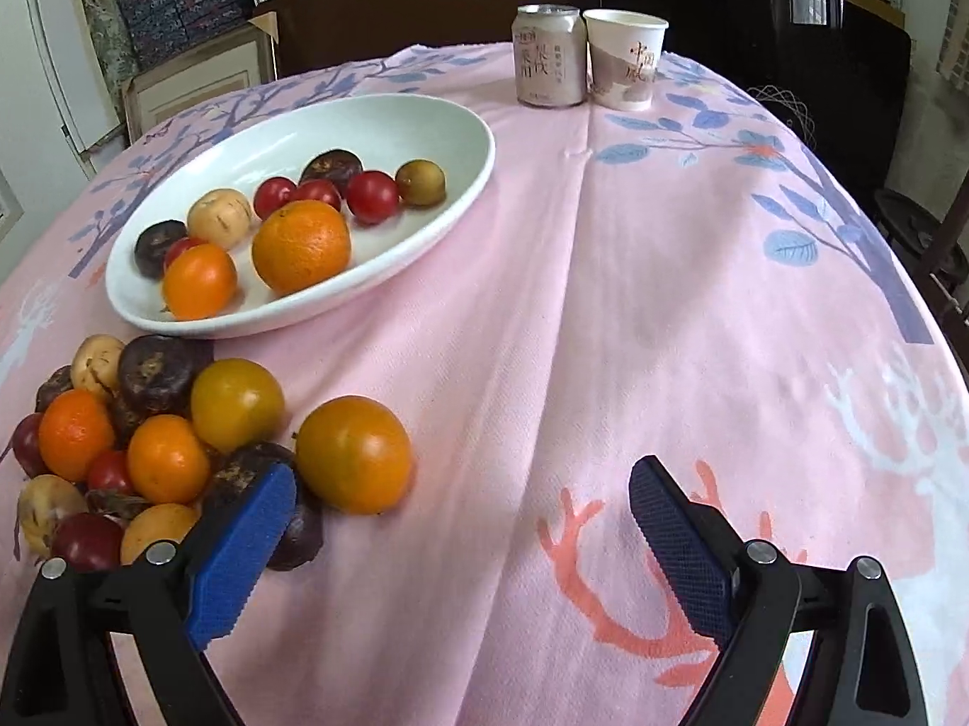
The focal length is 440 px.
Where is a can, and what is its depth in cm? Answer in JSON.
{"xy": [548, 56], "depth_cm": 29.7}
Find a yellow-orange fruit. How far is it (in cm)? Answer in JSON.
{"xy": [355, 454], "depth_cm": 12.2}
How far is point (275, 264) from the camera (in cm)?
17.3
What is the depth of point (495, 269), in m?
0.20
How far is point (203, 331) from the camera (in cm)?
15.5
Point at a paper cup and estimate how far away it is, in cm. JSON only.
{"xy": [626, 59], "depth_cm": 27.9}
